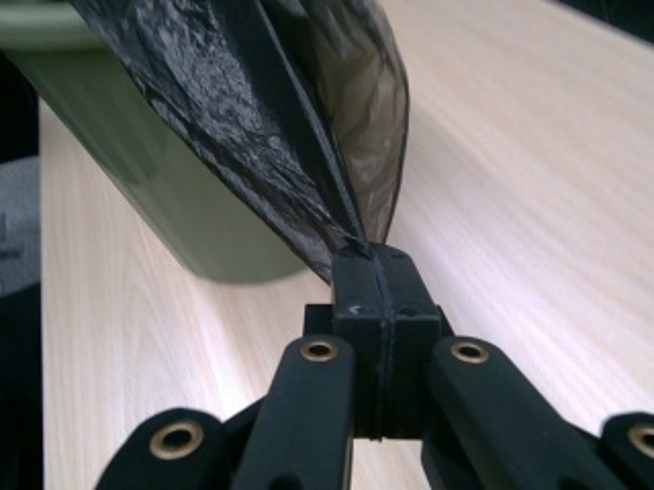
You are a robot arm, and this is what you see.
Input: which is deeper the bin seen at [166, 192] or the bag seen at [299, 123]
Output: the bin
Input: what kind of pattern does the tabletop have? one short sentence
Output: it has a pale, streaky wood grain pattern.
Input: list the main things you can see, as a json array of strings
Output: ["green bin", "black plastic bag", "wooden table", "black gripper"]
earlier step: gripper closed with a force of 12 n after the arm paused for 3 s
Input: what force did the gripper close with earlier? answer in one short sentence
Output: it closed with a force of 12 n.
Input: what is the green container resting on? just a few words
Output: on the light wooden table
